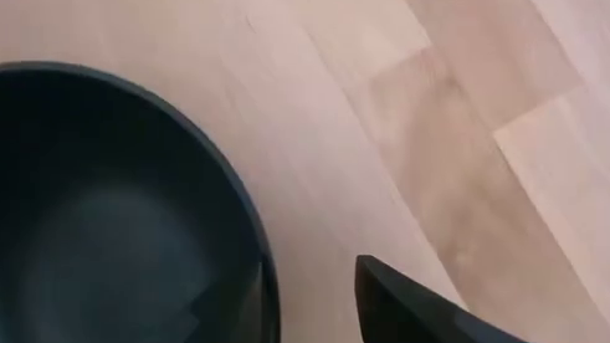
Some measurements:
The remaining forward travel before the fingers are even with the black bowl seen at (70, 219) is 5 centimeters.
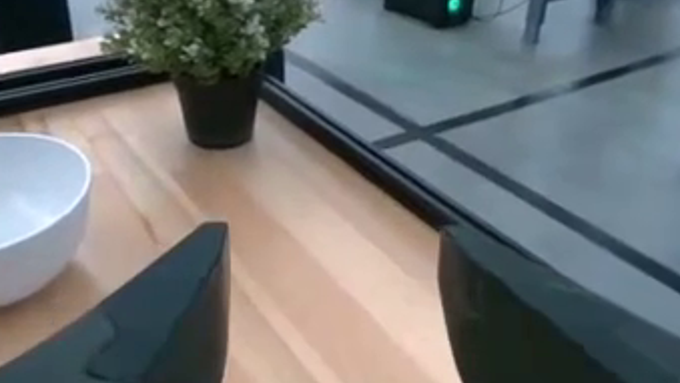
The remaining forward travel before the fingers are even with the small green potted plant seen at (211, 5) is 44 centimeters.
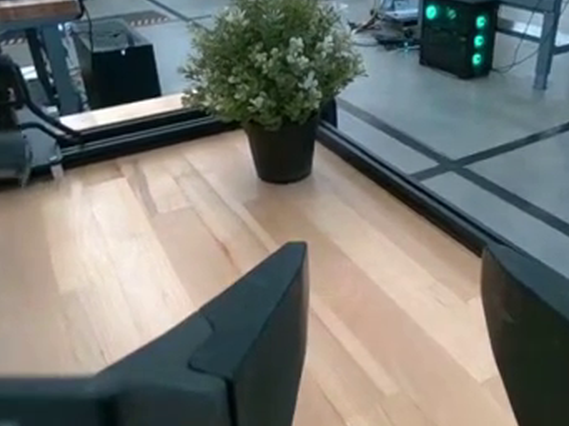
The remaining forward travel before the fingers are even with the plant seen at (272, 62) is 43 centimeters.
